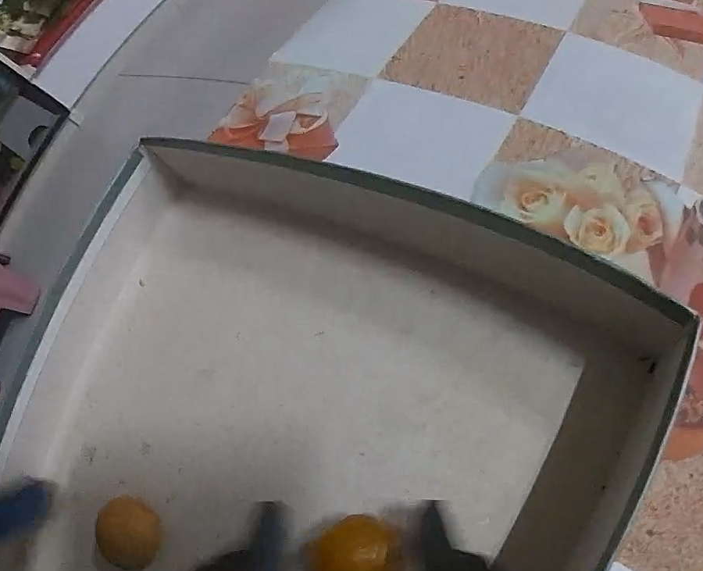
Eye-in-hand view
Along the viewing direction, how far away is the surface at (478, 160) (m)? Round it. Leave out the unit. 0.17
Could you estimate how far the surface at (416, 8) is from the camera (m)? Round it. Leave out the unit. 0.22
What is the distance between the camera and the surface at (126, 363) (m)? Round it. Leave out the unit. 0.18
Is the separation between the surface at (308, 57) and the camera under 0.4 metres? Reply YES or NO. YES
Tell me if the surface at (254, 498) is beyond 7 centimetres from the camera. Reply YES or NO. YES
